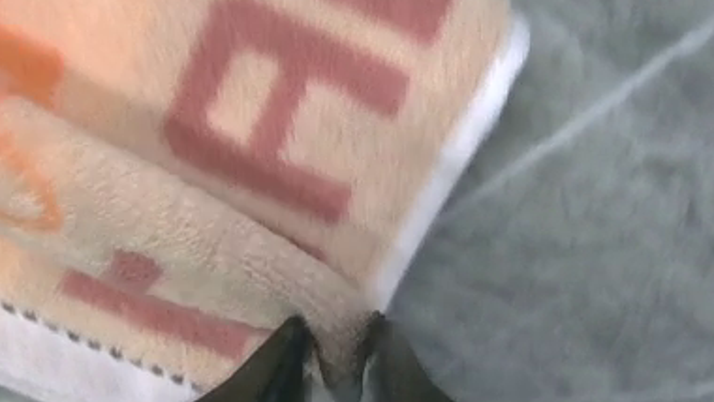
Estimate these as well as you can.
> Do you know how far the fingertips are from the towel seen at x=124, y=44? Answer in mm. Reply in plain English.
The gap between the jaw tips and the towel seen at x=124, y=44 is about 71 mm.
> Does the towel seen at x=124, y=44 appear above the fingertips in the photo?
Yes.
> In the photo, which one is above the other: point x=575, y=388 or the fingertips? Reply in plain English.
In the photo, the fingertips are above point x=575, y=388.
